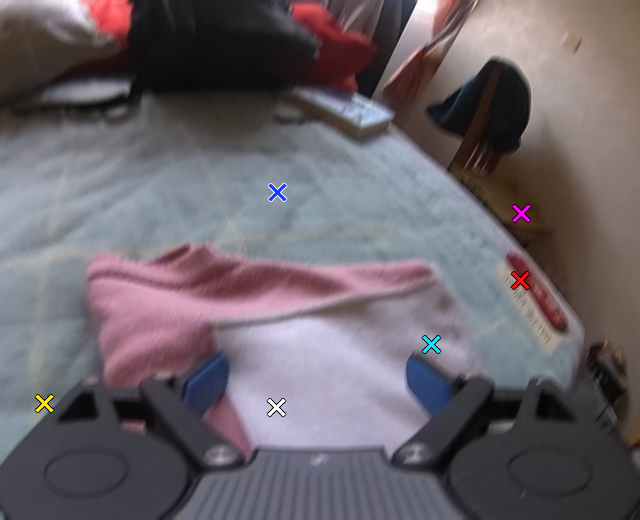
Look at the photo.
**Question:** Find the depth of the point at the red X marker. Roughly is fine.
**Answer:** The camera is 19 in from the point at the red X marker.

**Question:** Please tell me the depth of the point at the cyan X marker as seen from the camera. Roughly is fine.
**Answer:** Approximately 8 in.

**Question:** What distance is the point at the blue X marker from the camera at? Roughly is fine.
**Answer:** About 14 in.

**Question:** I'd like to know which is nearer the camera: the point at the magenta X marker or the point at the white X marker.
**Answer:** That would be the point at the white X marker.

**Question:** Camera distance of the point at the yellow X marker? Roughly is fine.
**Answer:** The depth is 5 in.

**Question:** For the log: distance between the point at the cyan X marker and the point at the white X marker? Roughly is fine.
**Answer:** It's about 5 in.

